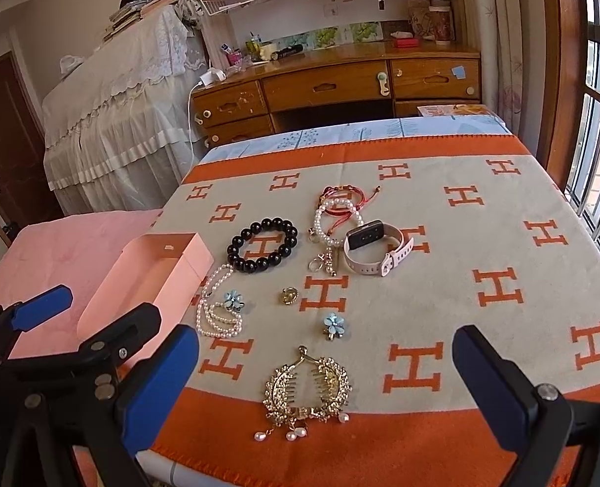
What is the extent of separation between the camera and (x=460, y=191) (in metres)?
0.35

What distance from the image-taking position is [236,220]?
0.44 metres

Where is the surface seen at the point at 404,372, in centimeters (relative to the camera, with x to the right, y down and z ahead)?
(8.2, 10.5, 21.6)

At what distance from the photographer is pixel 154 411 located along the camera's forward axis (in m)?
0.07

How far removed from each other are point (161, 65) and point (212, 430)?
1.47 meters

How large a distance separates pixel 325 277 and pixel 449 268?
0.423ft

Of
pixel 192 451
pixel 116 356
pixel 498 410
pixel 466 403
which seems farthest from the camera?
pixel 192 451

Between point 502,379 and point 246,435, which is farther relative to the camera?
point 246,435

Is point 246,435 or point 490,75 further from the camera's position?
point 490,75

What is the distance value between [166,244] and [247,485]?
31.3cm

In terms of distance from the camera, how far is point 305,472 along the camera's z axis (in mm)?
176

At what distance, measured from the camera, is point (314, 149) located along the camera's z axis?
1.782 ft

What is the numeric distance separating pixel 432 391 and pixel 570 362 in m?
0.13

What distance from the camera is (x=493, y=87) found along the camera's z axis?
0.80 meters

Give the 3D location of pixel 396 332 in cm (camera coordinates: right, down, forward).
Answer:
(8.3, 7.8, 24.5)

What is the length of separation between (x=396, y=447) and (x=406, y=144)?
0.46m

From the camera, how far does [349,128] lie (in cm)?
58.6

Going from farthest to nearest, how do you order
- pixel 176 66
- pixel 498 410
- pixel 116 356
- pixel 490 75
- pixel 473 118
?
1. pixel 176 66
2. pixel 490 75
3. pixel 473 118
4. pixel 116 356
5. pixel 498 410

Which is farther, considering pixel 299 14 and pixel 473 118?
pixel 299 14

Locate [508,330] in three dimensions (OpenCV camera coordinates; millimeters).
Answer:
(178, 77, 208)

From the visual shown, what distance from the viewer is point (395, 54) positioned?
0.87 meters

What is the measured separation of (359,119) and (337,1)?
727mm

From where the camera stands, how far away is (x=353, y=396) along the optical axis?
0.21 metres
